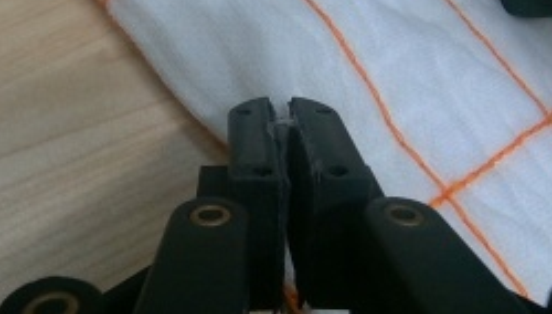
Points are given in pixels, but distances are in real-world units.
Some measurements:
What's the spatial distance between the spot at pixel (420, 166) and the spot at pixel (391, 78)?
Approximately 2.4 cm.
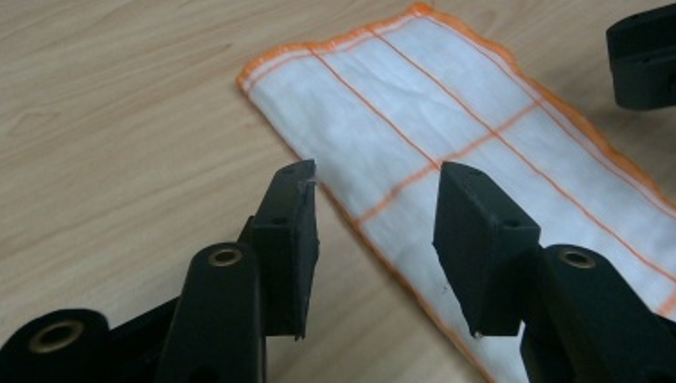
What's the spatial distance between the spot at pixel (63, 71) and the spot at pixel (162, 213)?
Approximately 10.4 cm.
